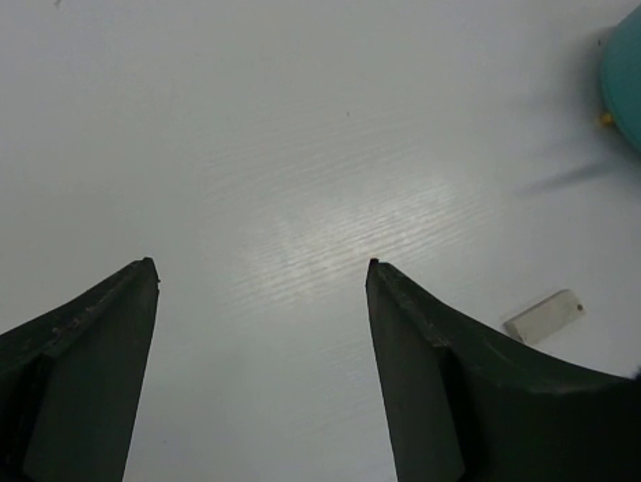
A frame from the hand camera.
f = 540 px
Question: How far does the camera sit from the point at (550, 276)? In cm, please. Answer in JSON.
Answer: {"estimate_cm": 40.5}

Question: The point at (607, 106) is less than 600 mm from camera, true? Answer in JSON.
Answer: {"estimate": true}

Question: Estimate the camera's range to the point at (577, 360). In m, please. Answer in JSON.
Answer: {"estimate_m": 0.398}

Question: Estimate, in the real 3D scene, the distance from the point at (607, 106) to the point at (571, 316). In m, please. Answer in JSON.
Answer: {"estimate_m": 0.165}

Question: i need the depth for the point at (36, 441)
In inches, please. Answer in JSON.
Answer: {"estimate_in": 3.1}

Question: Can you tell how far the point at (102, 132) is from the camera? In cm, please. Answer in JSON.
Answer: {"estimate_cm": 35.1}

